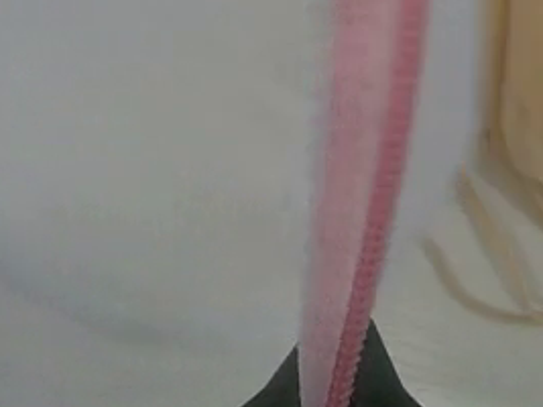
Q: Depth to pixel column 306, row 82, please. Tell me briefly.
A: Approximately 327 millimetres.
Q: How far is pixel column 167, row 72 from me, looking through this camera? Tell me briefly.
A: Pixel column 167, row 72 sits about 345 millimetres away.
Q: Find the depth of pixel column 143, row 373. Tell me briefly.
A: Roughly 361 millimetres from the viewpoint.
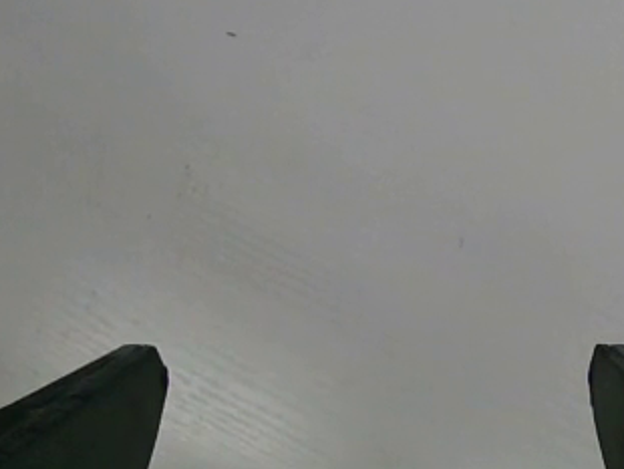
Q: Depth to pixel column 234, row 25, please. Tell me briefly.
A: Approximately 359 millimetres.
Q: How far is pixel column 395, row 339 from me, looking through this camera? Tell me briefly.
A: Pixel column 395, row 339 sits about 323 millimetres away.
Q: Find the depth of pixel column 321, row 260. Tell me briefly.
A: Roughly 330 millimetres from the viewpoint.
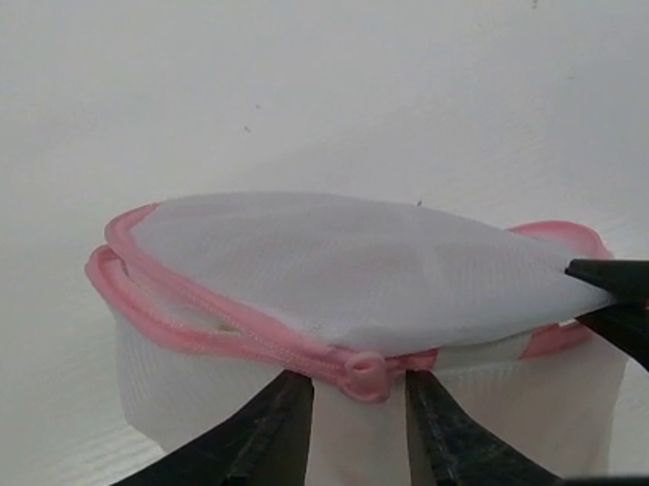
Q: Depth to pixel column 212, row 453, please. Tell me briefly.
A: Approximately 85 millimetres.
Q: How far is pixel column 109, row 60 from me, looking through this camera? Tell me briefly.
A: Pixel column 109, row 60 sits about 344 millimetres away.
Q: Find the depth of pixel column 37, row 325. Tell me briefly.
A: Roughly 309 millimetres from the viewpoint.
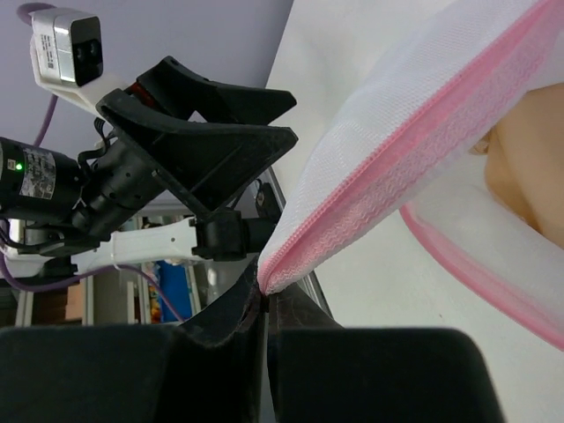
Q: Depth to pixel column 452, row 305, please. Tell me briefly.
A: Approximately 310 millimetres.
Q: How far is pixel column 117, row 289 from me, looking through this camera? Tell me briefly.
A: Pixel column 117, row 289 sits about 2740 millimetres away.
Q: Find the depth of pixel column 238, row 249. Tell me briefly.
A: Roughly 564 millimetres from the viewpoint.
